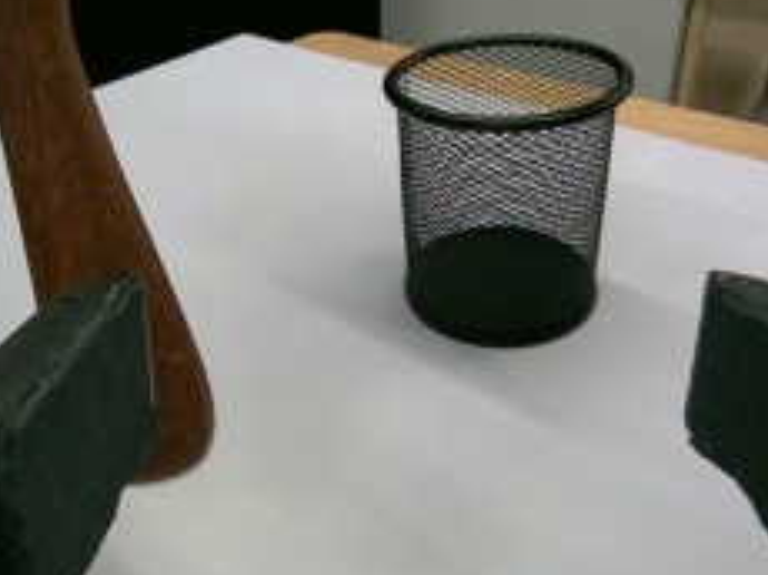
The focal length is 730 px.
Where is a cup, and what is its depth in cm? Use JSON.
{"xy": [475, 172], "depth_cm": 24.8}
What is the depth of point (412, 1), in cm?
178.9
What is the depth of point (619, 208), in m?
0.37
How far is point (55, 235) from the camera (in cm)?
13.7
